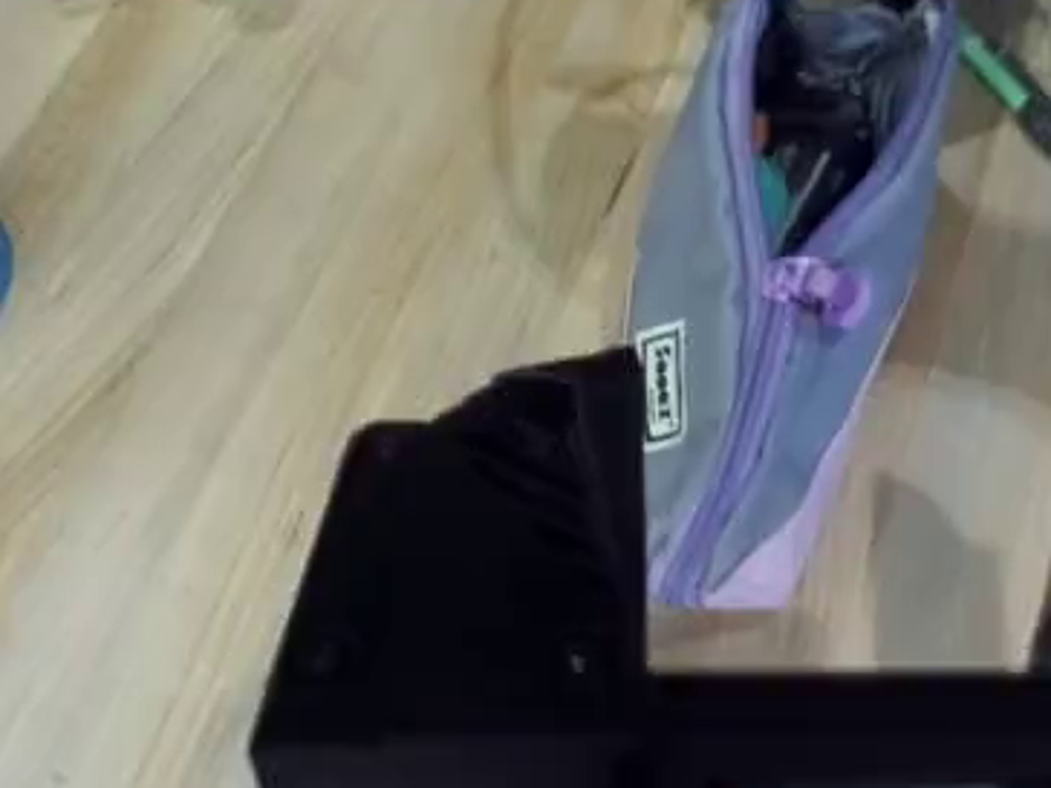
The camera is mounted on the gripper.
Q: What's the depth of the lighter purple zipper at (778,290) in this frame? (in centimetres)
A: It's roughly 29.9 centimetres from the lens.
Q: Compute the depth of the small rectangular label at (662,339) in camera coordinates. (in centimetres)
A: That's 33.7 centimetres.
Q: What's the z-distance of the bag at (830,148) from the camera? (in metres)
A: It's roughly 0.390 metres from the lens.
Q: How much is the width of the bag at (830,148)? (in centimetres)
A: About 9.3 centimetres, judging by the image.
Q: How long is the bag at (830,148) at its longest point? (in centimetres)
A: 22.6 centimetres.
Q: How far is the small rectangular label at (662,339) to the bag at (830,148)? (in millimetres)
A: approx 107 millimetres
